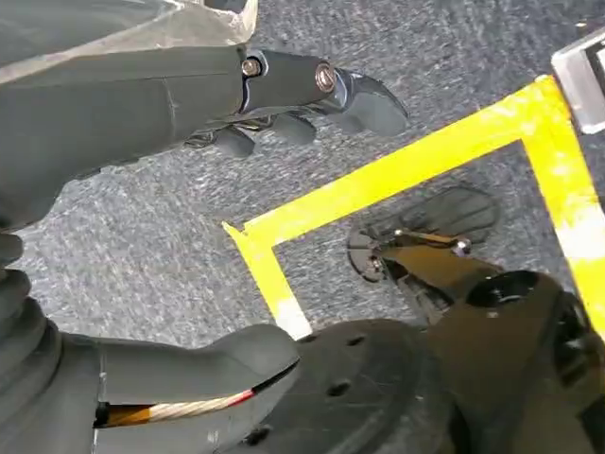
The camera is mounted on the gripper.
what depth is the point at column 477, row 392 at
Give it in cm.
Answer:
I'd estimate 17.6 cm.
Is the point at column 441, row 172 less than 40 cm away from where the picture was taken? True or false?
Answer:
False.
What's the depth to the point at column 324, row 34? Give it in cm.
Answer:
It's about 61.8 cm away.
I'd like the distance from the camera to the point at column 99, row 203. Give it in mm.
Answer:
Close to 833 mm.
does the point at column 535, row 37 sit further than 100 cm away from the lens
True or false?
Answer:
False.
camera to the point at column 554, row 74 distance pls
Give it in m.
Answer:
Roughly 0.546 m.
